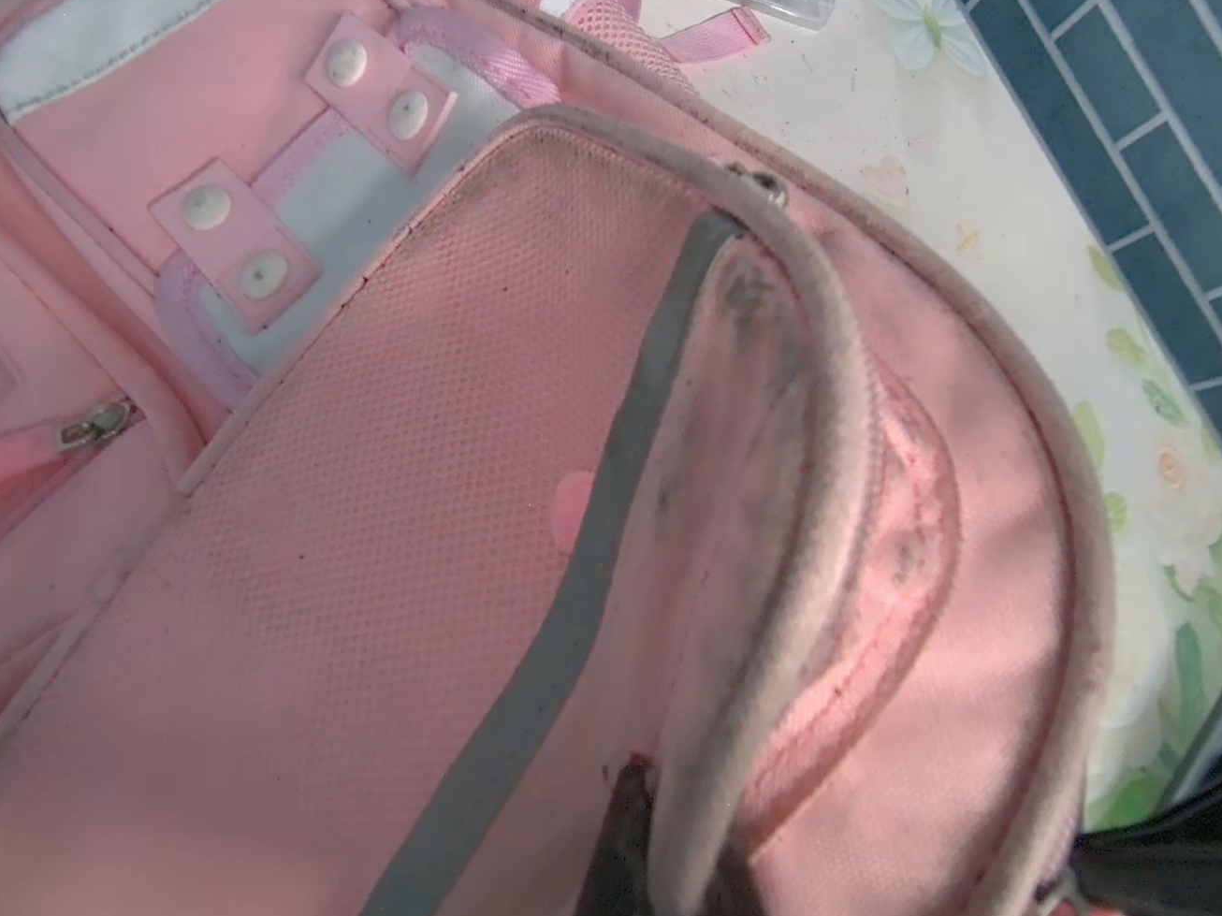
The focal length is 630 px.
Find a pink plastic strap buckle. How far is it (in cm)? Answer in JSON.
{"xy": [388, 97], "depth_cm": 21.3}
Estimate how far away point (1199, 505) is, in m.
0.433
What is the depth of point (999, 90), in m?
0.460
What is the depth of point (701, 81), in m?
0.361
